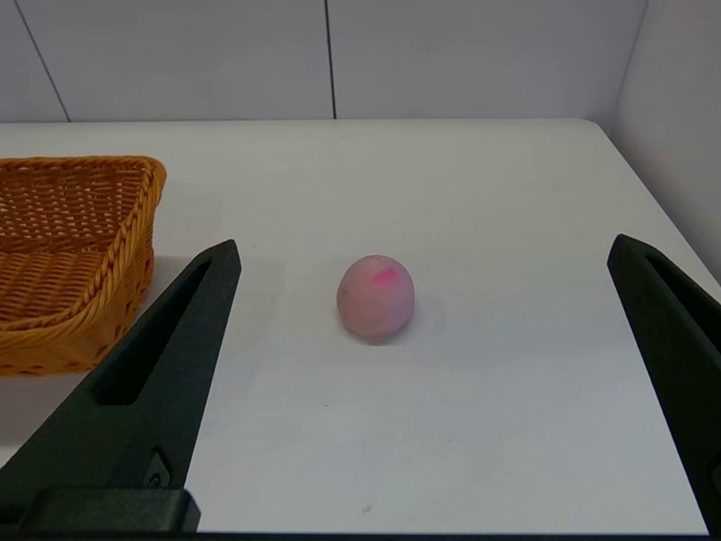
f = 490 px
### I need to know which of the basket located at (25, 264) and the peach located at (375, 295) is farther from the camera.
The basket.

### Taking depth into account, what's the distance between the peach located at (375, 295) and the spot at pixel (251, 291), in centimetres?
13.1 centimetres.

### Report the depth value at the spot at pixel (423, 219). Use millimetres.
484 millimetres.

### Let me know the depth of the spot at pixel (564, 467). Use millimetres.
274 millimetres.

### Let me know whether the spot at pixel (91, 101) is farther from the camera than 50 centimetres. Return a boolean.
True

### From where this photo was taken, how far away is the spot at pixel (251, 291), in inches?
16.1 inches.

